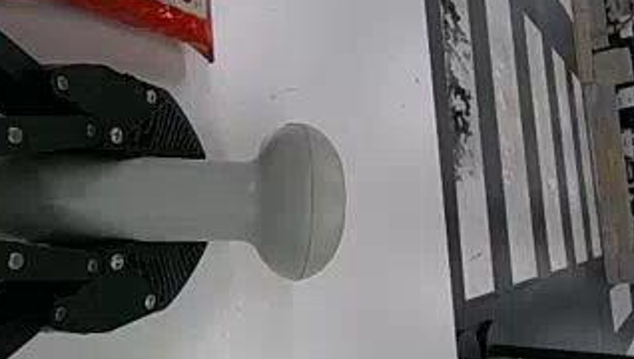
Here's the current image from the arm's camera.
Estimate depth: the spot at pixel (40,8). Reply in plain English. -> Seen from the camera, the spot at pixel (40,8) lies at a depth of 19.4 cm.
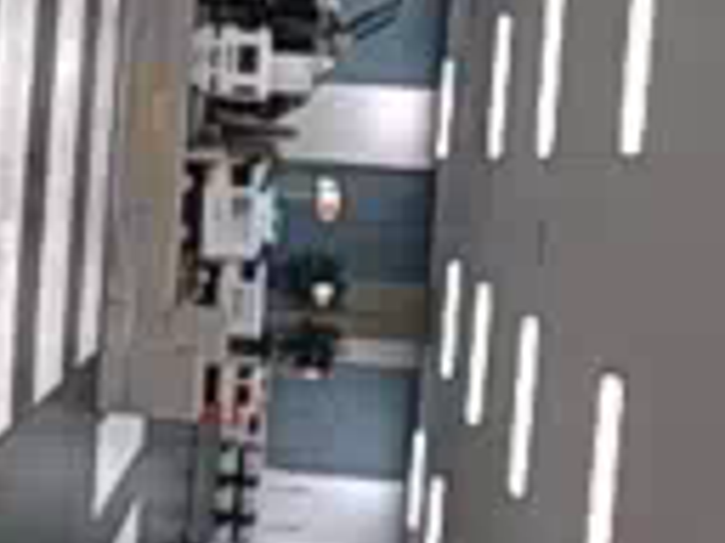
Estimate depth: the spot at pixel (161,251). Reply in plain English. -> Seen from the camera, the spot at pixel (161,251) lies at a depth of 755.6 cm.
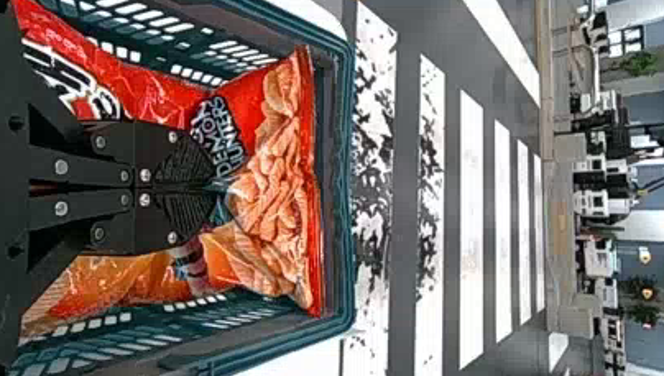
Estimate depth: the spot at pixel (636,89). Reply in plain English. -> Seen from the camera, the spot at pixel (636,89) lies at a depth of 1182.4 cm.
